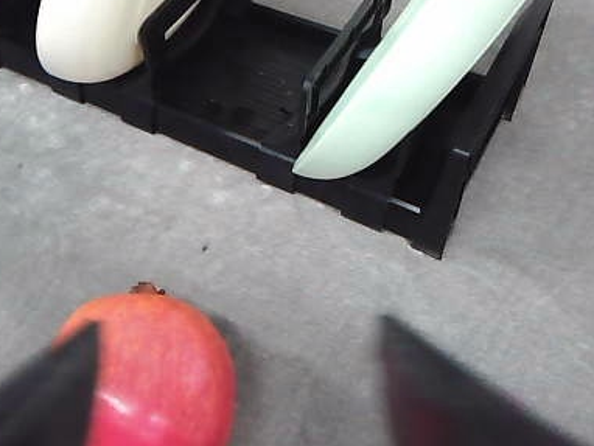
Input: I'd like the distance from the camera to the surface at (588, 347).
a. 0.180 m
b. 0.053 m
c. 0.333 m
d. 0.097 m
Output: c.
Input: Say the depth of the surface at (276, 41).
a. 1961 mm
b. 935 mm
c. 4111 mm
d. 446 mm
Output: d.
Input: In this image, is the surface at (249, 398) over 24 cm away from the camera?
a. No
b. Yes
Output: b.
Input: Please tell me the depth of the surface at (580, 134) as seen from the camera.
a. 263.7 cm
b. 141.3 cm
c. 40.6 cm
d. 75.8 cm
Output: c.
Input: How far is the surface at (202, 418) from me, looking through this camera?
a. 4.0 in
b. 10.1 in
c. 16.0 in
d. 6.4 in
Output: b.
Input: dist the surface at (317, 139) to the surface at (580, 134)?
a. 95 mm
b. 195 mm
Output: b.
